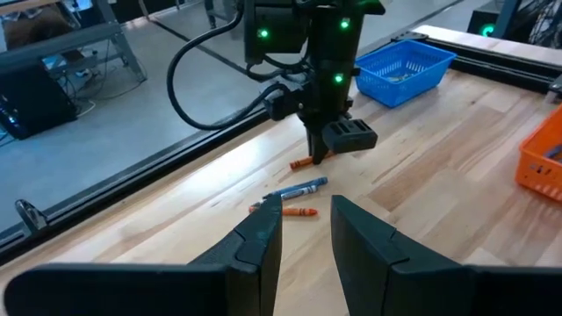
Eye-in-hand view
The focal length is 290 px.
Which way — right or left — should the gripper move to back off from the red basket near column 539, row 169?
Left.
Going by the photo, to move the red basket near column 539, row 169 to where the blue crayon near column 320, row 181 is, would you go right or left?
Left.
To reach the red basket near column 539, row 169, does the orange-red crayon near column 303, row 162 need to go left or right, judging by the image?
Right.
